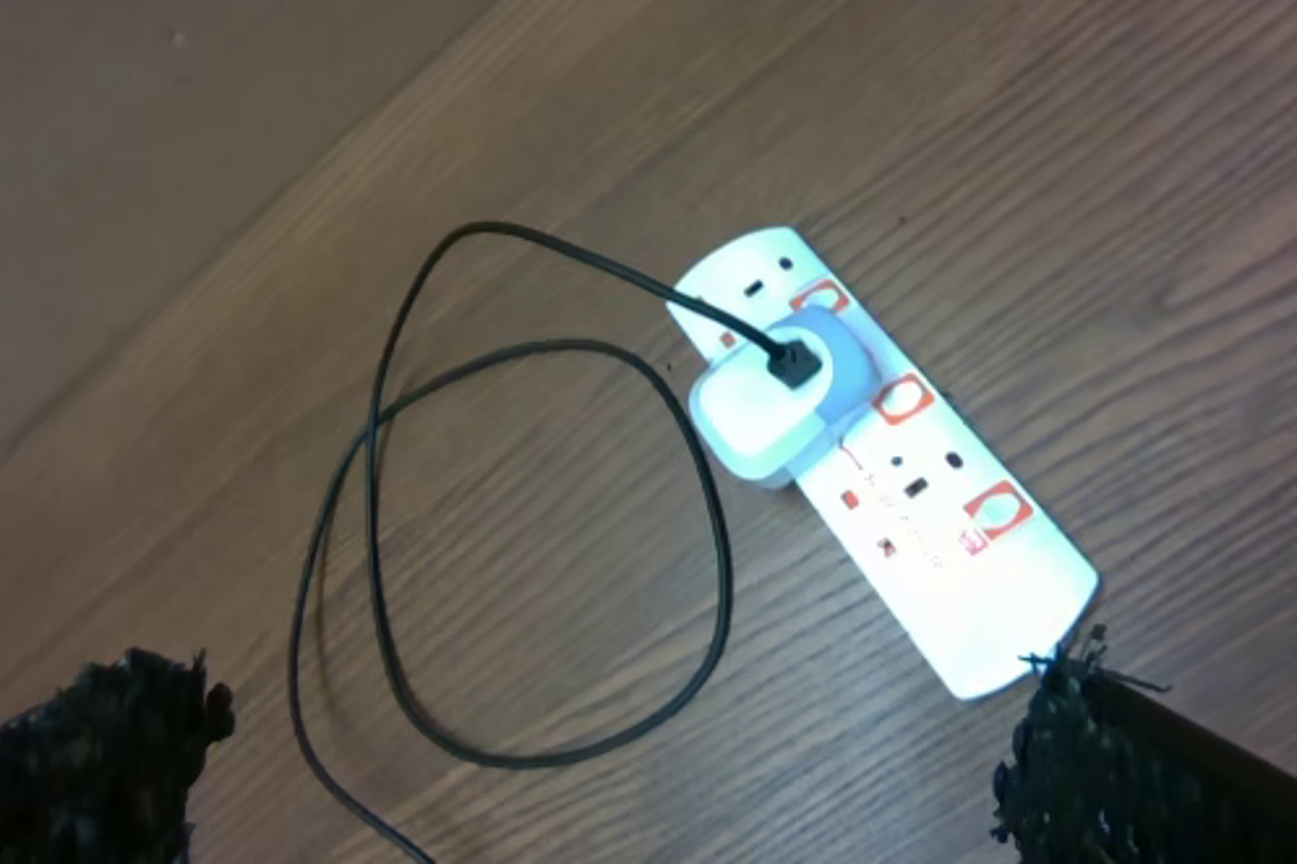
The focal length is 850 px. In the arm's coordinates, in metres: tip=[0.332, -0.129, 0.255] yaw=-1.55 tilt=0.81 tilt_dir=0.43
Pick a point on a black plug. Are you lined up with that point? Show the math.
Black plug: pixel (794, 366)
Spot straight below the gripper: (891, 666)
Offset right in the picture ≈ -0.019 m
Offset up in the picture ≈ 0.104 m
Picture right, in the arm's axes = (cos(yaw), sin(yaw)) = (cos(-1.55), sin(-1.55)) = (0.021, -1.000)
Picture up, in the arm's axes = (-sin(yaw), cos(yaw)) = (1.000, 0.021)
Move = offset right × picture right + offset up × picture up = -0.019 × (0.021, -1.000) + 0.104 × (1.000, 0.021) = (0.104, 0.021) m
Target = tip + move = (0.332, -0.129) + (0.104, 0.021) = (0.436, -0.108) m
Length of the move = √(0.104² + 0.021²) = 0.106 m
Lined up (within 0.02 m)? 0.106 ≥ 0.02, so no
